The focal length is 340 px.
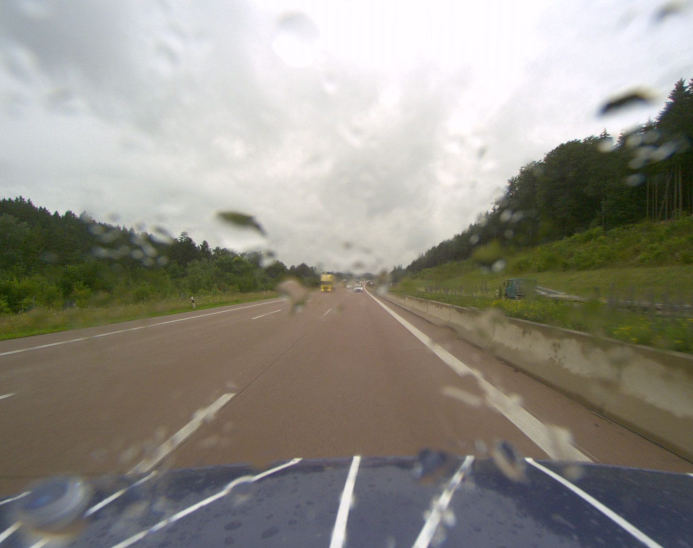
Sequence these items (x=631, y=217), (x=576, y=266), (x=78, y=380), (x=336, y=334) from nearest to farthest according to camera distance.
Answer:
(x=78, y=380) < (x=336, y=334) < (x=576, y=266) < (x=631, y=217)

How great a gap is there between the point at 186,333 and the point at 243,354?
223 inches

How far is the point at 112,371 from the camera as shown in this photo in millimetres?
7162

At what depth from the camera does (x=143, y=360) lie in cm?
818

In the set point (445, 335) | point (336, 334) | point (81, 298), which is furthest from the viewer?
point (81, 298)

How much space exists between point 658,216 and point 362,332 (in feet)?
233

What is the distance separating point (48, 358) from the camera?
883 centimetres

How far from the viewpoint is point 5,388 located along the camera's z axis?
243 inches

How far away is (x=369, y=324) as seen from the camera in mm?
13764

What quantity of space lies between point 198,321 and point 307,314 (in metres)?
5.74

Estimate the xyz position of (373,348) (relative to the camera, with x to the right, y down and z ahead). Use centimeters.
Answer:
(71, 195, 857)

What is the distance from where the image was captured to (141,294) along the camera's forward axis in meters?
41.1

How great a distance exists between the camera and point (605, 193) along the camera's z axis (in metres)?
73.5

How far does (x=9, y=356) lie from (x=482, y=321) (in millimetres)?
12754

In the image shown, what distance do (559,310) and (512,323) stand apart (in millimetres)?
1808

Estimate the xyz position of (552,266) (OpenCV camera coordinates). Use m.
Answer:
(36.04, -1.24, 57.45)

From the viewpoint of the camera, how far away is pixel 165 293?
48402 mm

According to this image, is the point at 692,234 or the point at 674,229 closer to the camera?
the point at 692,234

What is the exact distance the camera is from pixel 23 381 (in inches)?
258

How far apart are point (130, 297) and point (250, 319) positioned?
108 ft

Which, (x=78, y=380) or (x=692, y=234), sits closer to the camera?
(x=78, y=380)

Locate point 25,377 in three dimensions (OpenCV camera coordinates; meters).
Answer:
(-6.55, 2.13, 7.01)

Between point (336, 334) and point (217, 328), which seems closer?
point (336, 334)
